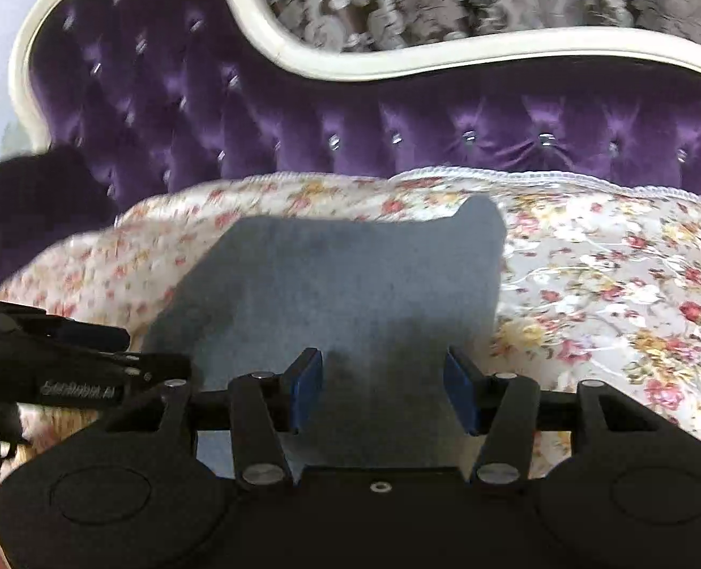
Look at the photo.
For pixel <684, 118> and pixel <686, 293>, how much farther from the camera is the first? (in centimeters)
10.5 cm

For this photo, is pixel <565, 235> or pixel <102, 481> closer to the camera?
pixel <102, 481>

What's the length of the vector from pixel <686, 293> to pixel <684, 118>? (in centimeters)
26.9 cm

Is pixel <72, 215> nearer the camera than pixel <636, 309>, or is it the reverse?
pixel <636, 309>

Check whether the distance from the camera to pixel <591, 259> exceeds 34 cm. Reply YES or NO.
NO

